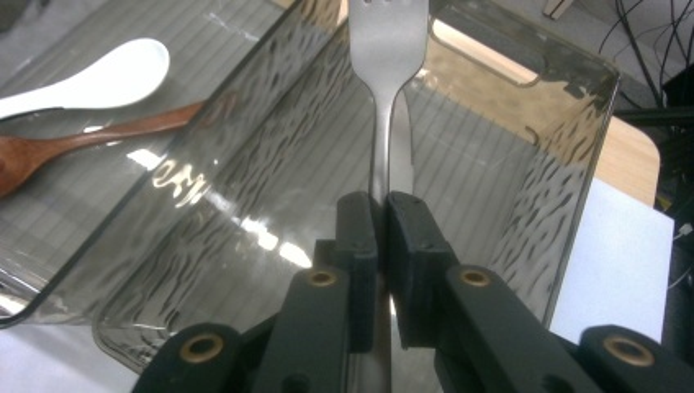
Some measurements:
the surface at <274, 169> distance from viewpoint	22 centimeters
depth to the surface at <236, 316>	20 centimeters
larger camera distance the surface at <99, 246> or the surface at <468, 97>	the surface at <468, 97>
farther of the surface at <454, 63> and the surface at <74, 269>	the surface at <454, 63>
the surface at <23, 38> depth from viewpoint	24 centimeters
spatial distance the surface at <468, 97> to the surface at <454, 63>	3 centimeters
